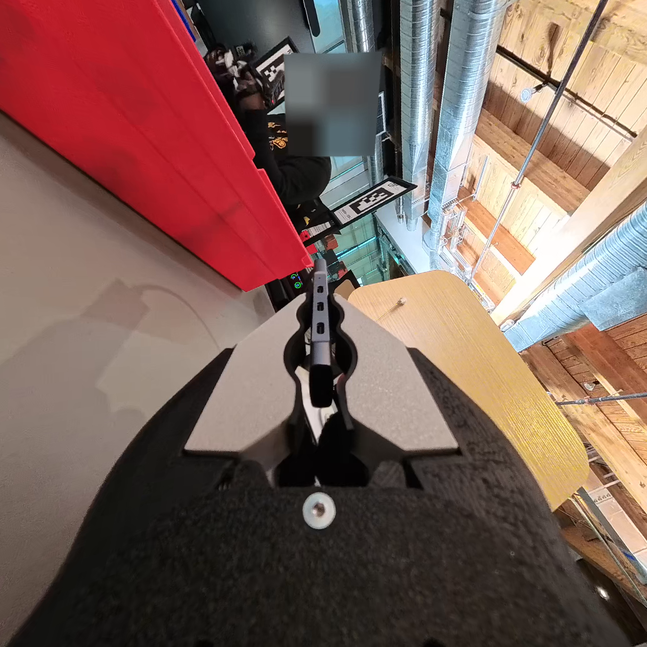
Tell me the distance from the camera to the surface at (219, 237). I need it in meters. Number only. 0.272
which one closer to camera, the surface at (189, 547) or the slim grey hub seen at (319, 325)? surface at (189, 547)
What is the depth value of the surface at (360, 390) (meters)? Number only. 0.079
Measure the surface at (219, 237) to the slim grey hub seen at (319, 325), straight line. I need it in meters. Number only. 0.205
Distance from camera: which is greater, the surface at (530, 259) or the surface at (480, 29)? surface at (530, 259)
